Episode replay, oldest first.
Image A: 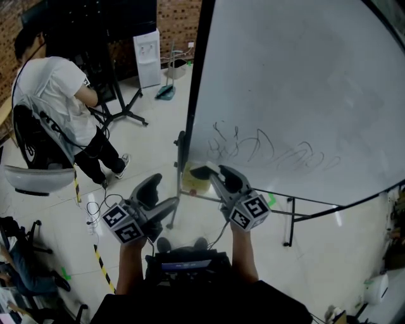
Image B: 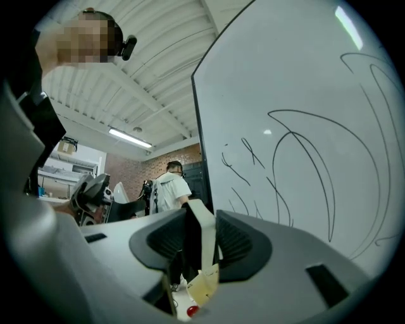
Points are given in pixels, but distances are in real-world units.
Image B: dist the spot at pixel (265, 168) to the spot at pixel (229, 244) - 11 cm
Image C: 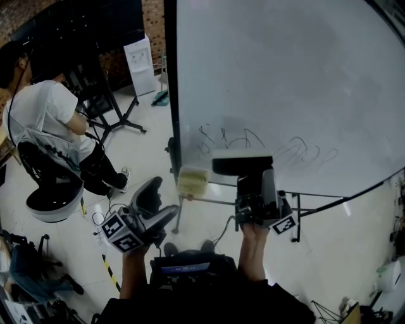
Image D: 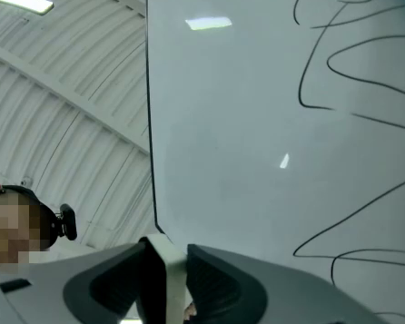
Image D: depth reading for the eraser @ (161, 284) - 8 cm
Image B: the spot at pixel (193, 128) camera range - 282 cm
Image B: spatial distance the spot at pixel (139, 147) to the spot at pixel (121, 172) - 231 cm
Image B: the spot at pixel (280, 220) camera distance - 9 cm
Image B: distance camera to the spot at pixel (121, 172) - 411 cm
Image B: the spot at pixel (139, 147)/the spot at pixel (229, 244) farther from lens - the spot at pixel (139, 147)
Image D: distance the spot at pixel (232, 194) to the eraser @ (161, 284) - 14 cm
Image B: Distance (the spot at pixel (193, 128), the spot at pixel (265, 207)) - 292 cm
